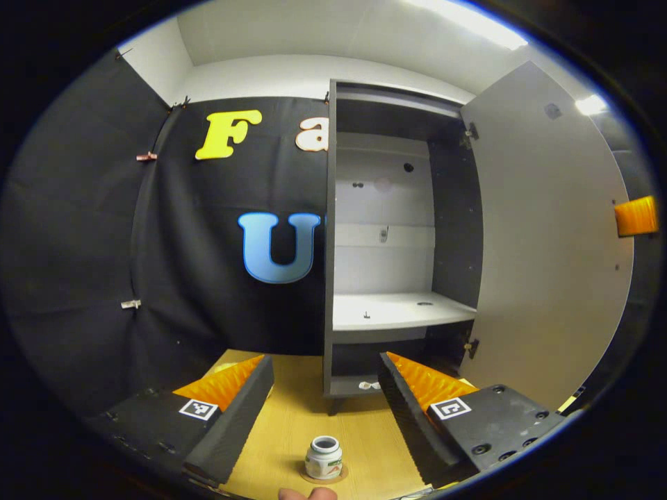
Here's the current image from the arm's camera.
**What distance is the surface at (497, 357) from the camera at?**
31.7cm from the camera.

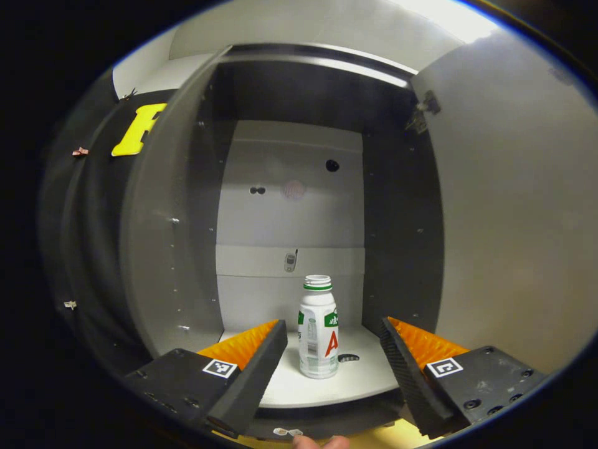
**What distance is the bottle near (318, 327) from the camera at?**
25.5cm from the camera.

